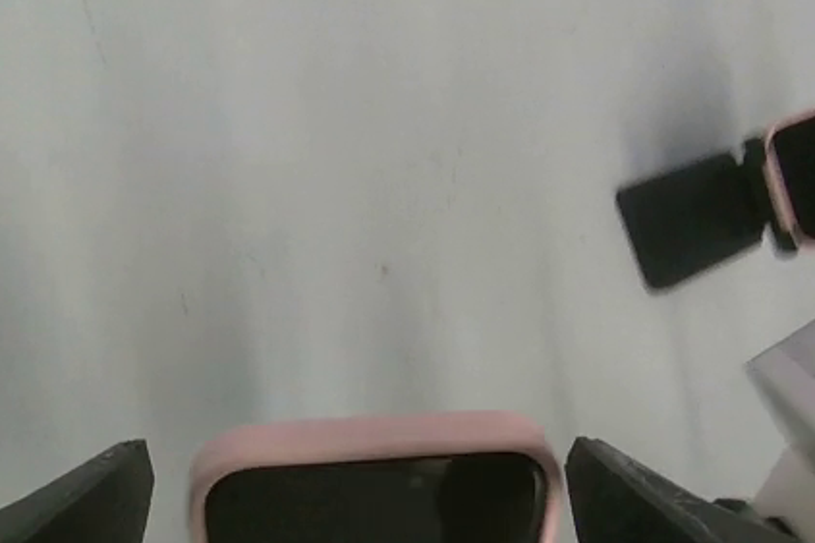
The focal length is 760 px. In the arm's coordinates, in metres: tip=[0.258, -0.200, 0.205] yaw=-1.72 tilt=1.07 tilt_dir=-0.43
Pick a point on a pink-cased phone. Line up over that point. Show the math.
Pink-cased phone: at (447, 433)
Spot straight below the gripper: (356, 443)
Error right in the picture ≈ 0.016 m
Error up in the picture ≈ 0.002 m
Picture right, in the arm's axes = (cos(yaw), sin(yaw)) = (cos(-1.72), sin(-1.72)) = (-0.149, -0.989)
Picture up, in the arm's axes = (-sin(yaw), cos(yaw)) = (0.989, -0.149)
Move = error right × picture right + error up × picture up = 0.016 × (-0.149, -0.989) + 0.002 × (0.989, -0.149) = (0.000, -0.016) m
New position = tip + move = (0.258, -0.200) + (0.000, -0.016) = (0.258, -0.216) m
Length of the move = √(0.000² + (-0.016)²) = 0.016 m
Lined up before the move (within 0.02 m)? 0.016 < 0.02, so yes
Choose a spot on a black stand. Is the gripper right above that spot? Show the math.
Black stand: at (692, 217)
Spot straight below the gripper: (356, 443)
Error right in the picture ≈ 0.332 m
Error up in the picture ≈ 0.144 m
Picture right, in the arm's axes = (cos(yaw), sin(yaw)) = (cos(-1.72), sin(-1.72)) = (-0.149, -0.989)
Picture up, in the arm's axes = (-sin(yaw), cos(yaw)) = (0.989, -0.149)
Move = error right × picture right + error up × picture up = 0.332 × (-0.149, -0.989) + 0.144 × (0.989, -0.149) = (0.093, -0.350) m
New position = tip + move = (0.258, -0.200) + (0.093, -0.350) = (0.351, -0.550) m
Length of the move = √(0.093² + (-0.350)²) = 0.362 m
Lined up (within 0.02 m)? 0.362 ≥ 0.02, so no
